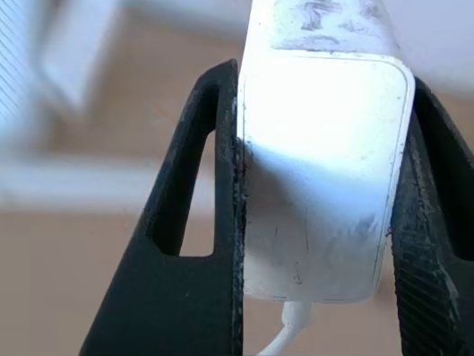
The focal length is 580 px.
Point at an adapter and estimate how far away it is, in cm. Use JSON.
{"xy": [320, 136], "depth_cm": 10.1}
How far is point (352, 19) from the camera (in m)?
0.107
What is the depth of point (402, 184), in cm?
10.2
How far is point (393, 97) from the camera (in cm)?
9.6
